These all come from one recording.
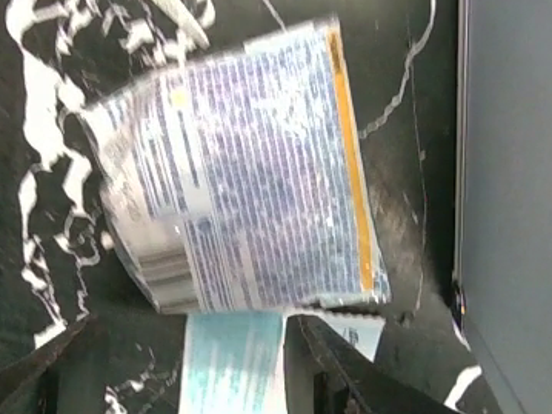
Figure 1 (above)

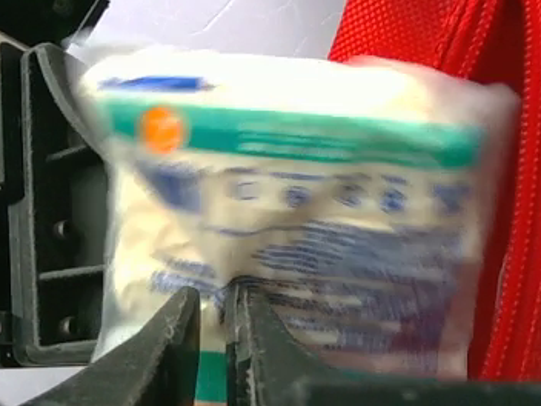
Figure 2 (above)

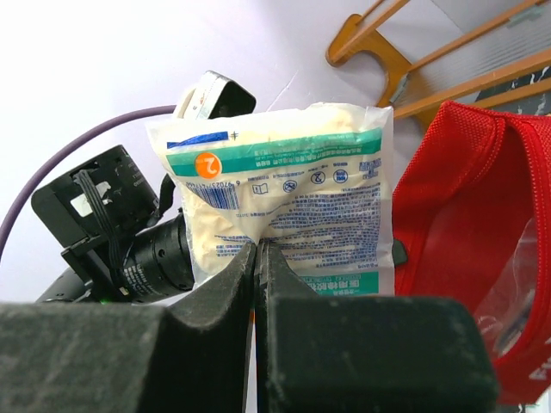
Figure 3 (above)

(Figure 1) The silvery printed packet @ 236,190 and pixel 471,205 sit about 0.061 m from each other.
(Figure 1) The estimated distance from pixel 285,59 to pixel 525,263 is 0.076 m.
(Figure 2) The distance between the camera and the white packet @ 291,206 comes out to 0.125 m.
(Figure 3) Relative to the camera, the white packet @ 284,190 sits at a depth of 0.124 m.
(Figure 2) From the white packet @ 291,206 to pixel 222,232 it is 0.016 m.
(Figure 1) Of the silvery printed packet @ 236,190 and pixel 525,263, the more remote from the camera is the silvery printed packet @ 236,190.
